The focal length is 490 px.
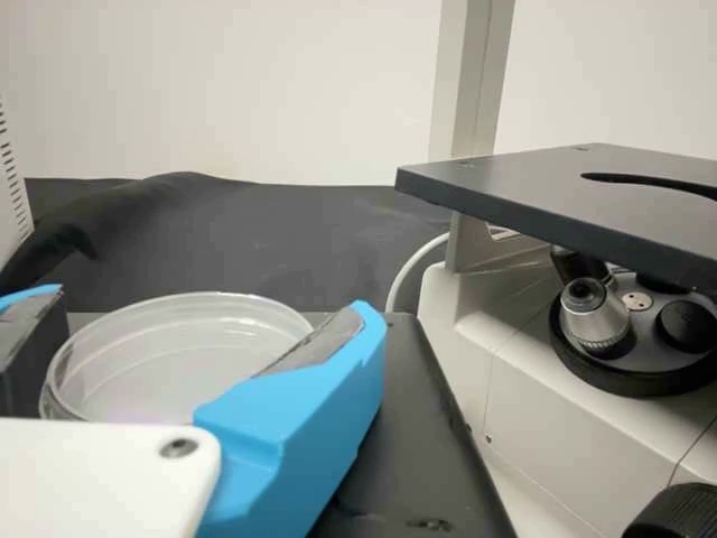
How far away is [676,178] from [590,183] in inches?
1.92

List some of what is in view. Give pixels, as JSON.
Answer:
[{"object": "clear round petri dish", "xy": [168, 358]}]

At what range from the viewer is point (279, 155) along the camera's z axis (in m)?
1.102

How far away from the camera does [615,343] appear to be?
20.9cm

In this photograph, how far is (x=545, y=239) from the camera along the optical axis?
180 millimetres

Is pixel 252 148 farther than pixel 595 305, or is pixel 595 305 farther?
pixel 252 148

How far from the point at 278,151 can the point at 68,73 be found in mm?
459

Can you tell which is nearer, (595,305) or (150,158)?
(595,305)

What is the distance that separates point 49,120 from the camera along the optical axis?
108.4 cm

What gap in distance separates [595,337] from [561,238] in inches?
2.22

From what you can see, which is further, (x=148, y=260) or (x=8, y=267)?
(x=148, y=260)

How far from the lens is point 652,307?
225 mm

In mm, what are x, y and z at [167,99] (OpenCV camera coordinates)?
(-412, -363, 1058)

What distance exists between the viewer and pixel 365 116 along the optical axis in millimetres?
1062

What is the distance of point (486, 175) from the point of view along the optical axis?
0.232m

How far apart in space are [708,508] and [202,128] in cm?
109.8

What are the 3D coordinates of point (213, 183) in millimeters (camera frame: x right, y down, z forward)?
(-306, -178, 1026)

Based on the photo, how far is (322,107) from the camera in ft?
3.465
